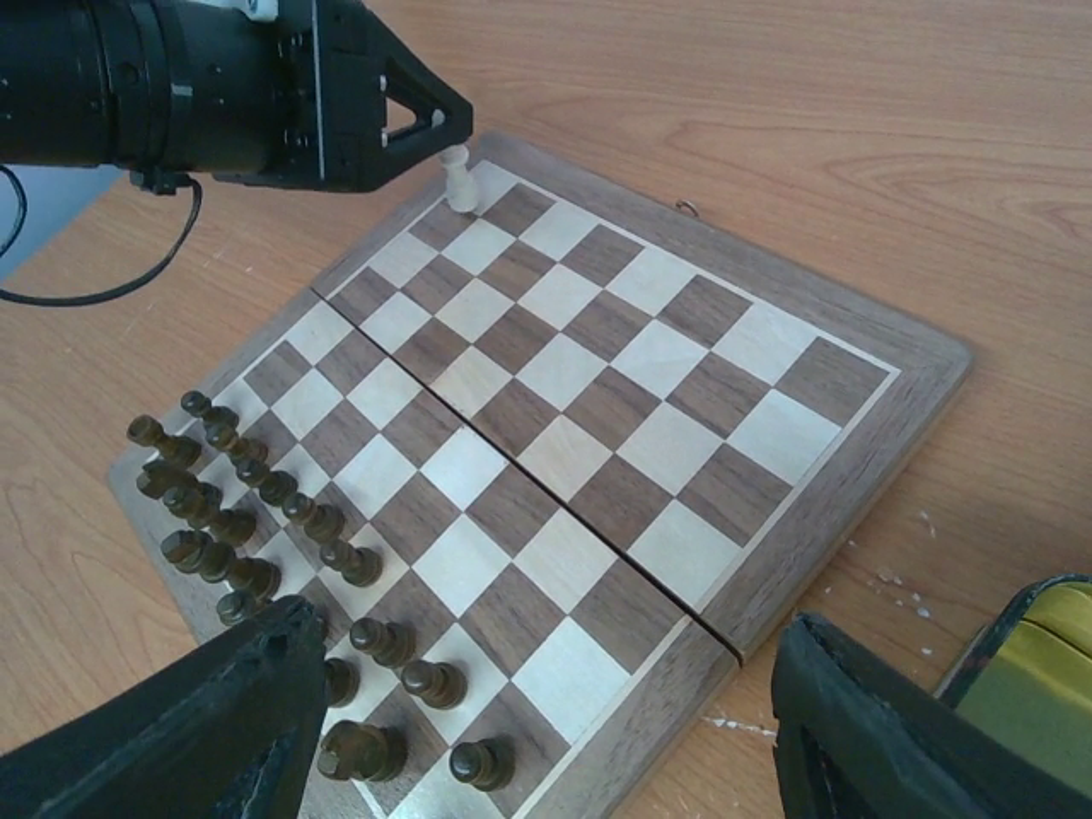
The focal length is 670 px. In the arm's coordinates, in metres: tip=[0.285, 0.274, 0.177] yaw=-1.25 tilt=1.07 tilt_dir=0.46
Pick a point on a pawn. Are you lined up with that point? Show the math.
Pawn: pixel (437, 683)
Spot straight below the gripper: (674, 742)
Offset right in the image ≈ -0.073 m
Offset up in the image ≈ 0.018 m
Image right, in the arm's axes = (cos(yaw), sin(yaw)) = (cos(-1.25), sin(-1.25)) = (0.315, -0.949)
Image up, in the arm's axes = (-sin(yaw), cos(yaw)) = (0.949, 0.315)
Move = offset right × image right + offset up × image up = -0.073 × (0.315, -0.949) + 0.018 × (0.949, 0.315) = (-0.006, 0.075) m
Goal = tip + move = (0.285, 0.274) + (-0.006, 0.075) = (0.279, 0.349) m
Distance to move = √((-0.006)² + 0.075²) = 0.075 m
Lined up (within 0.02 m)? 0.075 ≥ 0.02, so no
